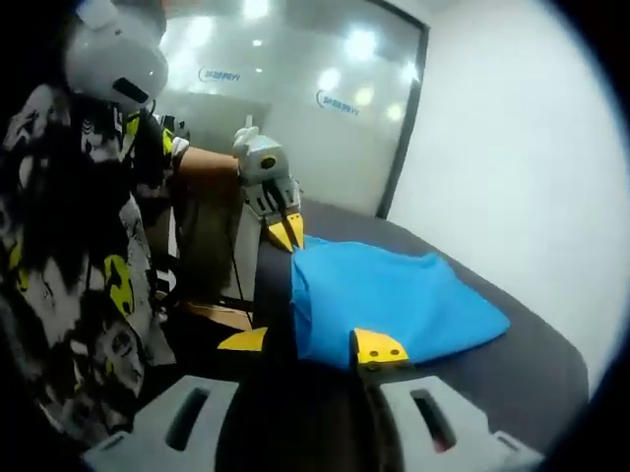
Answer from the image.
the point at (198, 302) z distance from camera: 111 cm
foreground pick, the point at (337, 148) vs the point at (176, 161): The point at (176, 161)
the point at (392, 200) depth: 115 cm
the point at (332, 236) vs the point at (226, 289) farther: The point at (226, 289)
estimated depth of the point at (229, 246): 111 cm
